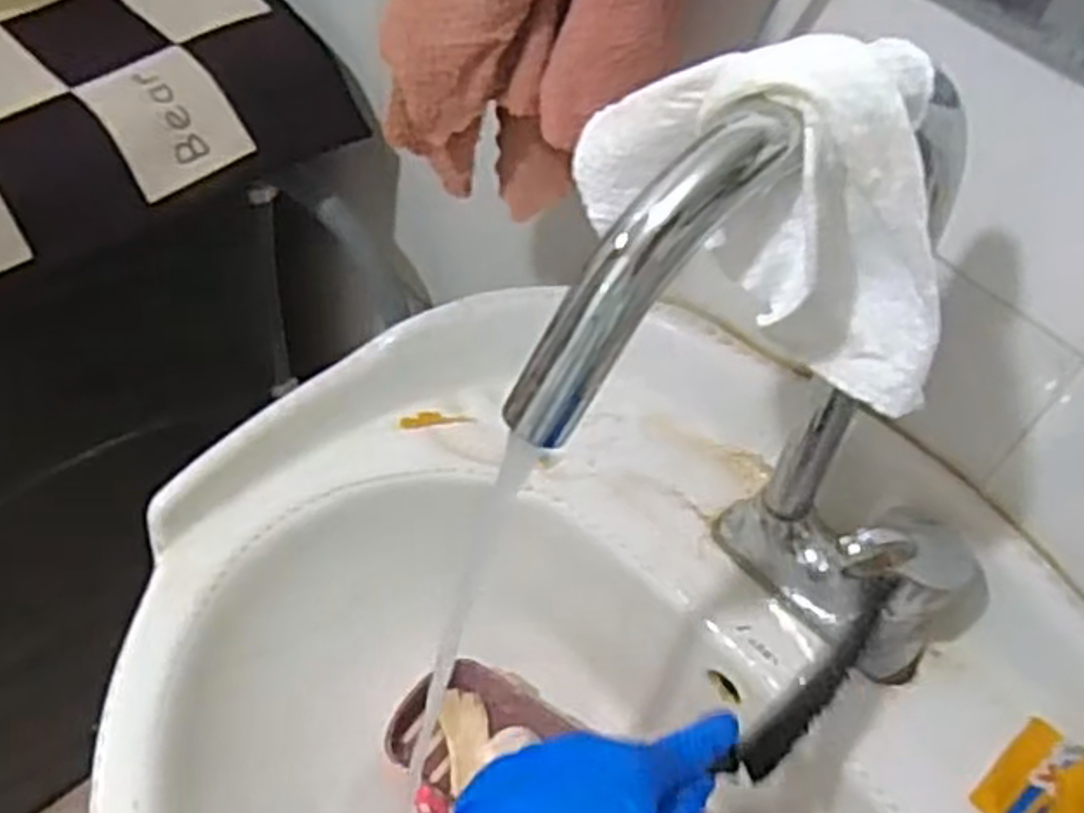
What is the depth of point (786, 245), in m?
0.301
